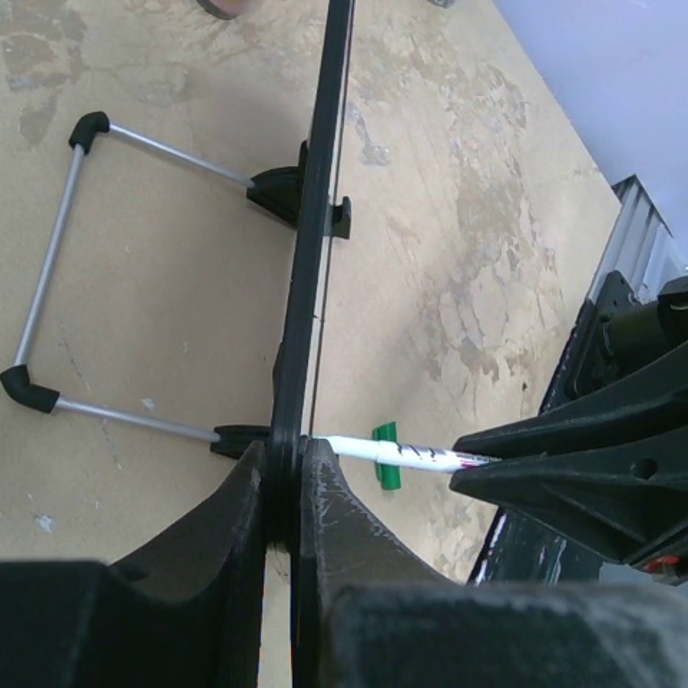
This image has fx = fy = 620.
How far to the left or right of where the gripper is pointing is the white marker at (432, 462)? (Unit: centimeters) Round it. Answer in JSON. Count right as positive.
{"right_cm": 5}
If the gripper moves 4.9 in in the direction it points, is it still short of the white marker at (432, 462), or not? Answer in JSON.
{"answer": false}
